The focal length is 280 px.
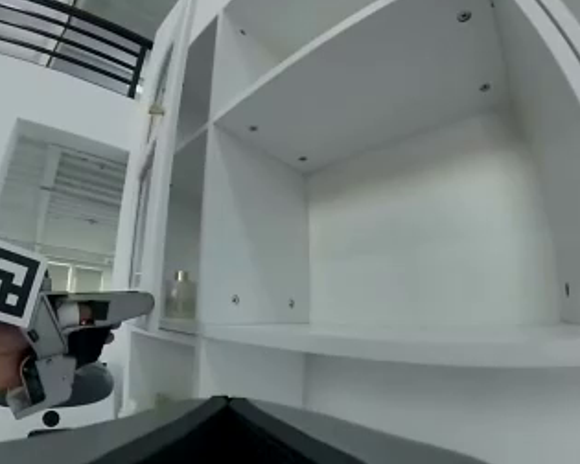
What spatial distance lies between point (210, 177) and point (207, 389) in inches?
11.46

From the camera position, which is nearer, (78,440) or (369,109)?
(78,440)

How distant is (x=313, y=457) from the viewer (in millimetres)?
60

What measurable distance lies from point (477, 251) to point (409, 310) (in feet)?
0.412

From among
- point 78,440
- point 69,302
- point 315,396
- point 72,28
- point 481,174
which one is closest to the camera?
point 78,440

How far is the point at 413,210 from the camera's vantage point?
432mm

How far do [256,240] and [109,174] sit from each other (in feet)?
7.324

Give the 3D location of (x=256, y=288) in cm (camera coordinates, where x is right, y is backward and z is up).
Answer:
(-4.9, -41.2, -8.5)

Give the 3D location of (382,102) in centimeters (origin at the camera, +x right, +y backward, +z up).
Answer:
(13.3, -38.5, 18.2)

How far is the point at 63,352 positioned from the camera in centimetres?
17.7

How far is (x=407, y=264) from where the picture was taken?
41.9 cm

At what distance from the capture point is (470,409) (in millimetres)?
311

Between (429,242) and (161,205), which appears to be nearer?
(161,205)

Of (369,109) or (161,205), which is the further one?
(369,109)

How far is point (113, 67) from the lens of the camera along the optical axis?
1.780 m

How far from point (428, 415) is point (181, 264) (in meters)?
0.565

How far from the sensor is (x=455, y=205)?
39.2 centimetres

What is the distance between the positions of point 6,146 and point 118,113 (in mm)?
766

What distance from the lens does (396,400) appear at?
0.375m

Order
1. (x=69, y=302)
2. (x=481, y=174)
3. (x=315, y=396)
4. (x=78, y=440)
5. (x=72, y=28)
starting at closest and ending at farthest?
(x=78, y=440) < (x=69, y=302) < (x=481, y=174) < (x=315, y=396) < (x=72, y=28)

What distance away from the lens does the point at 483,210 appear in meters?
0.366

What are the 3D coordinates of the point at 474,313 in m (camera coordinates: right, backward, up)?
(0.250, -0.344, -0.101)

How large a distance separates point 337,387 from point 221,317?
9.72 inches
